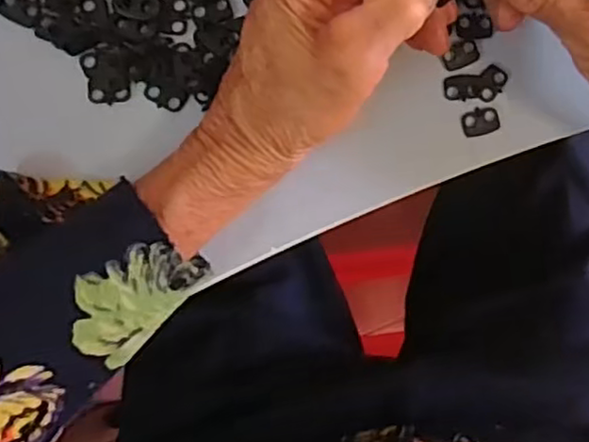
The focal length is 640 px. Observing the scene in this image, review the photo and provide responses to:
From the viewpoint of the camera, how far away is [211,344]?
0.474 metres

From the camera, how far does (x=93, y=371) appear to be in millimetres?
288

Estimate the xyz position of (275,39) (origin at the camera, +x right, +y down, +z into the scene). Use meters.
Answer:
(-0.006, -0.068, 0.236)

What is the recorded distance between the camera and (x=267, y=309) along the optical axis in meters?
0.481

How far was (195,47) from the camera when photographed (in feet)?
0.998

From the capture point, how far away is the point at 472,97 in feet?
0.972

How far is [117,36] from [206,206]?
97mm

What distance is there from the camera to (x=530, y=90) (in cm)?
29.6

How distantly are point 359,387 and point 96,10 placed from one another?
32.6 cm

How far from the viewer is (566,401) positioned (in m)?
0.435

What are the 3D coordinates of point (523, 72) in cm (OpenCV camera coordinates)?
(11.3, -7.3, 29.5)

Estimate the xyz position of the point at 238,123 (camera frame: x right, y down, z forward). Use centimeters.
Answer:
(-2.0, -3.8, 25.2)

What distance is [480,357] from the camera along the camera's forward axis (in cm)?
46.9

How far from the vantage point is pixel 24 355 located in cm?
26.9

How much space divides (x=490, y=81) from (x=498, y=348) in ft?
0.801

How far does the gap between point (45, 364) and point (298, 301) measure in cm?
24.1

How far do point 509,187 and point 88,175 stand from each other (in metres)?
0.327

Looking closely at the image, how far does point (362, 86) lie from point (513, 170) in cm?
31.0
